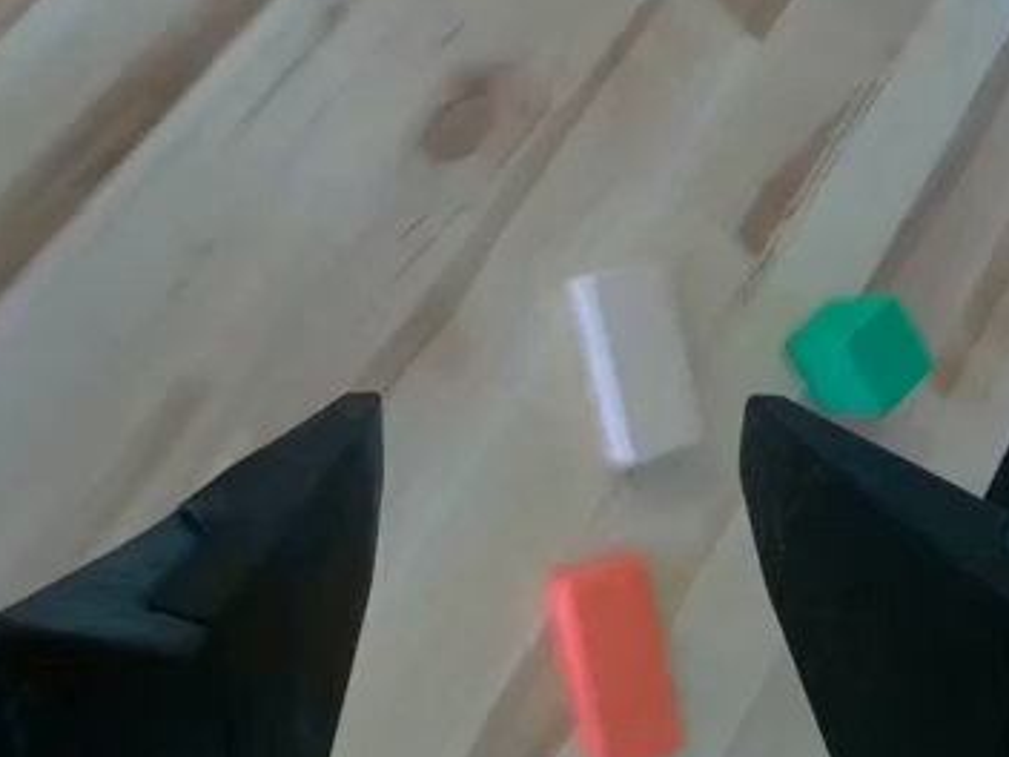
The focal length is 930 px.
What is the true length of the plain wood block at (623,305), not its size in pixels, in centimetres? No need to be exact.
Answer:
I'd guess 6cm.
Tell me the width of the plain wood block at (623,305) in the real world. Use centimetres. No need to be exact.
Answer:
Probably around 3cm.
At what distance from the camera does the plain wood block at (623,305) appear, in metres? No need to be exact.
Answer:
Roughly 0.30m from the viewpoint.
